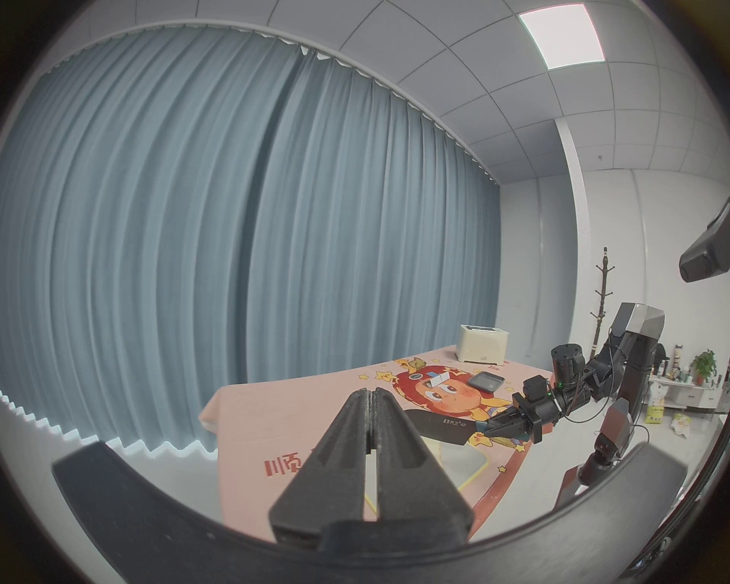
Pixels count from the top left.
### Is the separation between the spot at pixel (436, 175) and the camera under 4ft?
no

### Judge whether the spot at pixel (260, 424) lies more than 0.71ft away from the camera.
yes

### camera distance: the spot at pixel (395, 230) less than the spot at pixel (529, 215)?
yes

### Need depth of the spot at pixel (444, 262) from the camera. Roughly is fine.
Approximately 6ft.

